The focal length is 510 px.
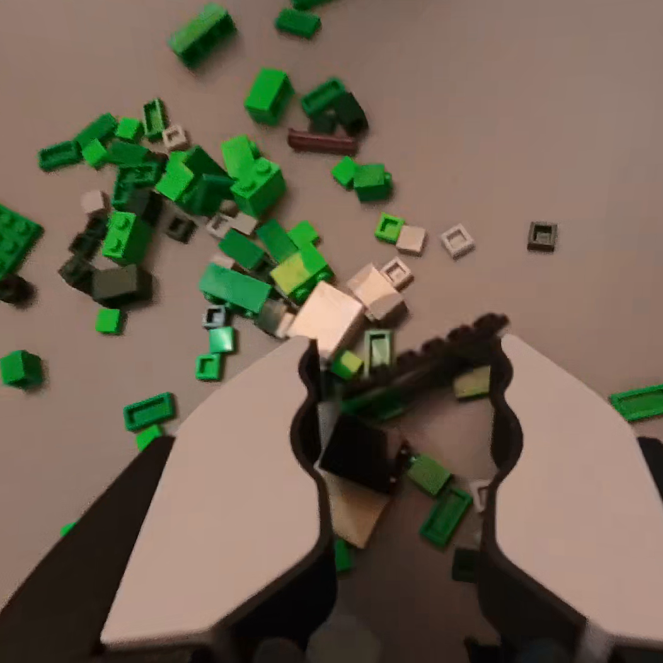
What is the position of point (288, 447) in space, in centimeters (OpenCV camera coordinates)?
(-0.7, 2.1, 9.0)

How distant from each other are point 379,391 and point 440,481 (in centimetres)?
3.0

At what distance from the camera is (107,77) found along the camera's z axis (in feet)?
0.738

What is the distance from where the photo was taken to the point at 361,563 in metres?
0.135

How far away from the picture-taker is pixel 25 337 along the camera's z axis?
0.642 feet

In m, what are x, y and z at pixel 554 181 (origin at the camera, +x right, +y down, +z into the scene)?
(0.070, -0.045, 0.153)

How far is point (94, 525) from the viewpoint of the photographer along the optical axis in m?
0.079

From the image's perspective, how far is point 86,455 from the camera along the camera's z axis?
0.567 feet

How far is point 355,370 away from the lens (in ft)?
0.479

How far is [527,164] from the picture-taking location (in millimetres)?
158

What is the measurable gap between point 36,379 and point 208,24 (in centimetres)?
14.0

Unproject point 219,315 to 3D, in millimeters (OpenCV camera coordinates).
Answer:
(-34, -4, 173)

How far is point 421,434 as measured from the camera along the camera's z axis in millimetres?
141

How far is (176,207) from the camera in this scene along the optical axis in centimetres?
19.4
